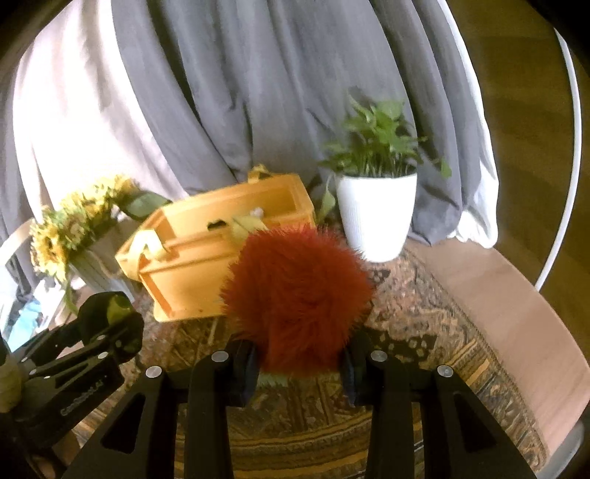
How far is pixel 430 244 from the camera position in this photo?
1.292ft

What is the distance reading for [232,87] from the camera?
340 mm

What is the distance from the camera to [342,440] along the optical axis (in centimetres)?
16.2

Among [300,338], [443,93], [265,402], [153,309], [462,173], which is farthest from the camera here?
[153,309]

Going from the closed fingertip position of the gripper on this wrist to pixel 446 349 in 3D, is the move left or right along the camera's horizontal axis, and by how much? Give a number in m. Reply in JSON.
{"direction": "right", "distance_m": 0.181}

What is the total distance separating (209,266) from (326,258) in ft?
0.772

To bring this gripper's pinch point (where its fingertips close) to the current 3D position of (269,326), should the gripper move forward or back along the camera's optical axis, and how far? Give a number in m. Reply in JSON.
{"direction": "back", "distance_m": 0.051}

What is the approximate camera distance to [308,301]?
78 mm

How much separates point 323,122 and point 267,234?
427 millimetres

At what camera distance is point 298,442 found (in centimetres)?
16.8

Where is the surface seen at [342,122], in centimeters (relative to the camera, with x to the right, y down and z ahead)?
(8.6, -25.8, 39.0)

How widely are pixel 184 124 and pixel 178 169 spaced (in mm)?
155

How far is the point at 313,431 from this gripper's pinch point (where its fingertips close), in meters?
0.150

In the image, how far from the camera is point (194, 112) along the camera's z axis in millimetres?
345

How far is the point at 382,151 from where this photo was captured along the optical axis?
0.950ft

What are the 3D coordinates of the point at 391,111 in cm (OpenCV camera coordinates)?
(15.1, -23.2, 29.6)

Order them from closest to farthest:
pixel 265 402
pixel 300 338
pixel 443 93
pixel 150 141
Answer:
pixel 300 338, pixel 265 402, pixel 443 93, pixel 150 141

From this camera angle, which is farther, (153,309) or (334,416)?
(153,309)

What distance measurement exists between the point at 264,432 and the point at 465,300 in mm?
321

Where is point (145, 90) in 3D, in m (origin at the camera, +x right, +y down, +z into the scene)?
(-0.307, -0.328, 0.286)

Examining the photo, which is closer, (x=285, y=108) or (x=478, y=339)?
(x=478, y=339)

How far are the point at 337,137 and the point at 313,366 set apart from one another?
1.503 feet

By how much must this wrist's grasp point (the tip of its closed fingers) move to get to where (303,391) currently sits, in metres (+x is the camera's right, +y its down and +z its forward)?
(0.004, 0.116, 0.088)

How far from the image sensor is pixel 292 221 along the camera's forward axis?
9.91 inches

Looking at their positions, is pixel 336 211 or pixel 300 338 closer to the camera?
pixel 300 338

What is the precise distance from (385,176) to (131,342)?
1.246 feet

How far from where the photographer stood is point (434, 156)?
12.53 inches
